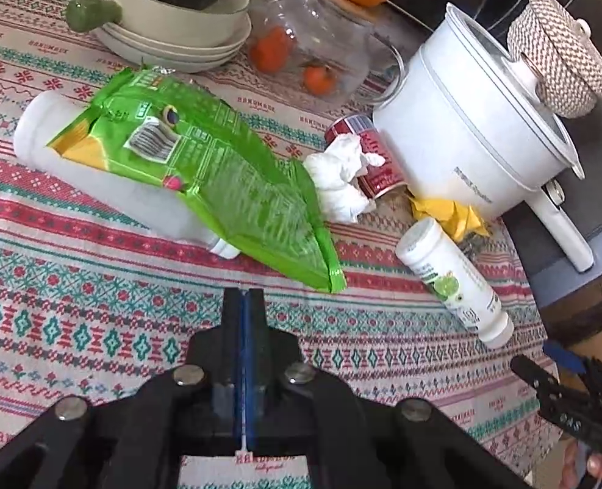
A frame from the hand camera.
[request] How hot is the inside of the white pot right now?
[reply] I can't tell the pot's temperature from a photo.
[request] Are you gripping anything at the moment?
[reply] No, my black gripper jaws aren't holding anything; they are just above the patterned tablecloth.
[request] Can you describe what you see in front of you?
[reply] I see a table covered with a red, green and white patterned cloth, with a green snack bag lying over a white bottle. Nearby are a crumpled white tissue, a red can, a yellow wrapper and another white bottle with a green picture on its label. Behind them are stacked dishes, a clear glass pitcher with orange-red fruit inside, and a white pot with a handle.
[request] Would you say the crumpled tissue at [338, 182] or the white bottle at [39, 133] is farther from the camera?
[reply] crumpled tissue
